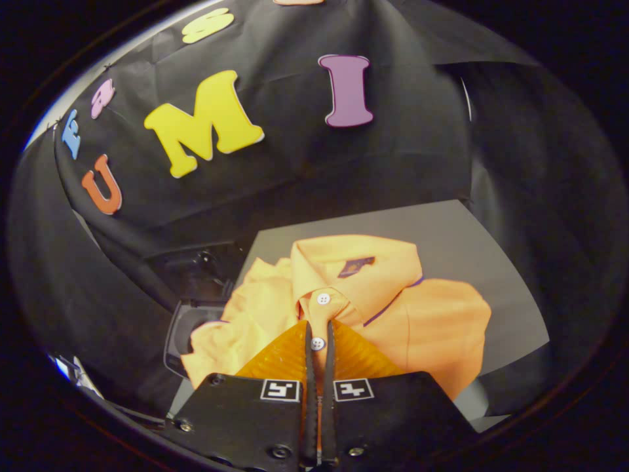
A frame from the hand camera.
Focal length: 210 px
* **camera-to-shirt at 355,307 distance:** 13.6 cm
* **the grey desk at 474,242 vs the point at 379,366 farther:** The grey desk at 474,242
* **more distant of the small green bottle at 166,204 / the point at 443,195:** Small green bottle not found
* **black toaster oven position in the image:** Black toaster oven not found
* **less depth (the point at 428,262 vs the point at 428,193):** The point at 428,262
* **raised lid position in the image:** Raised lid not found
